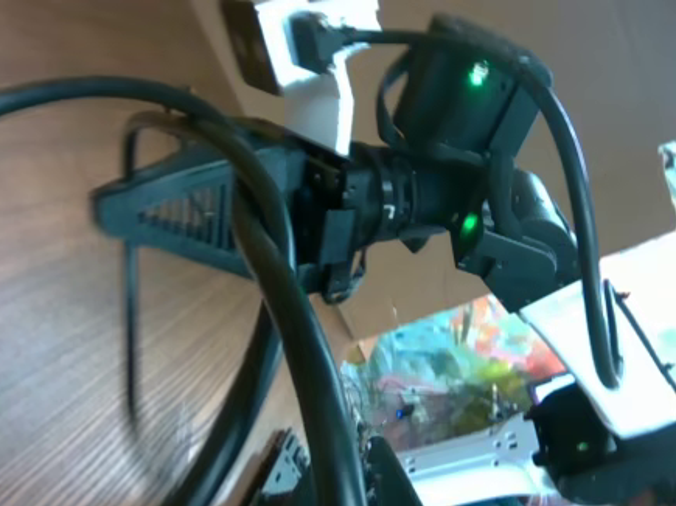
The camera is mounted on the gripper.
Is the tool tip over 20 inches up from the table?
no

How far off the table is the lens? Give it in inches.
16.1 inches

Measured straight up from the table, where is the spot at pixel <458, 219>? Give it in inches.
14.7 inches

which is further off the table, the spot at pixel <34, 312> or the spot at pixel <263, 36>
the spot at pixel <263, 36>

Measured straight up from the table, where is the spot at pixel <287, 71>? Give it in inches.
13.3 inches

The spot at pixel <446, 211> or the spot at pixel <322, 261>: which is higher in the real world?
the spot at pixel <446, 211>

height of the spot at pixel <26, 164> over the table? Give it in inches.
0.0 inches

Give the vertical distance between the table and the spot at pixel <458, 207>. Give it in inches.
14.8 inches

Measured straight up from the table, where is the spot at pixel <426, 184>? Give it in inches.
14.4 inches

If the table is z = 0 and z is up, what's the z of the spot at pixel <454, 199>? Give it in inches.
14.8 inches

